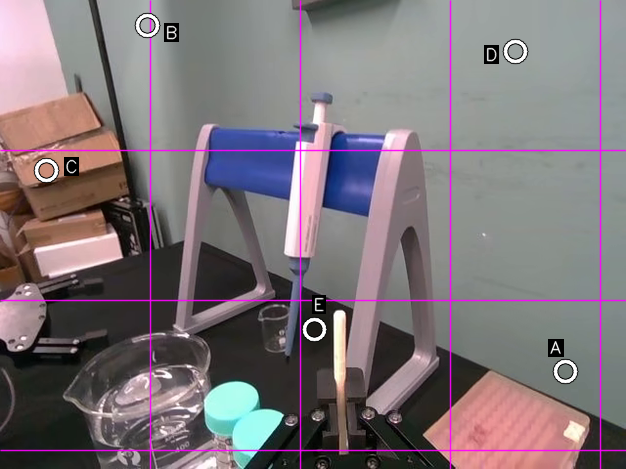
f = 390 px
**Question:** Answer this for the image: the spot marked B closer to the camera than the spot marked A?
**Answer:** no

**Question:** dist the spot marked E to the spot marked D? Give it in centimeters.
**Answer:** roughly 51.0 centimeters

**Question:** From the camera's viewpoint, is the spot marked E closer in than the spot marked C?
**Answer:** yes

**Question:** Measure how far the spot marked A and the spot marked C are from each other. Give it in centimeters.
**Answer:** roughly 181.7 centimeters

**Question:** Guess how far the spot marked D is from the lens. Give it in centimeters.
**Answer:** roughly 57.5 centimeters

